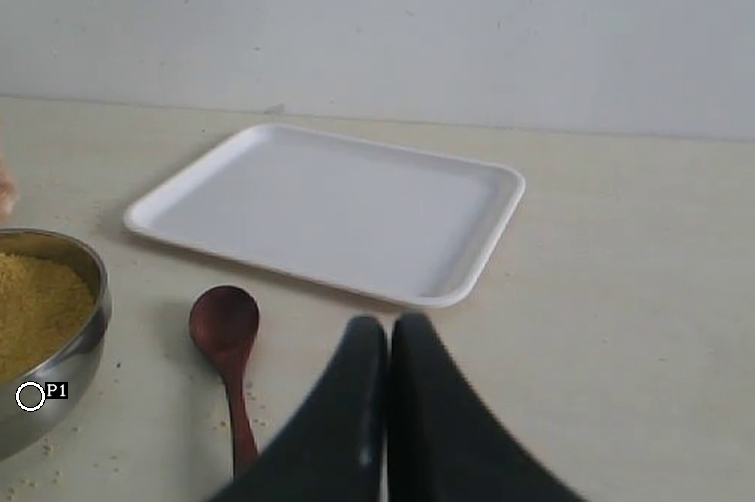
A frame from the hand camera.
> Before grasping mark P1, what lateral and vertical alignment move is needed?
About 0.15 m left and 0.13 m down.
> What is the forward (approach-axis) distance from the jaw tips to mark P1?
0.17 m ahead.
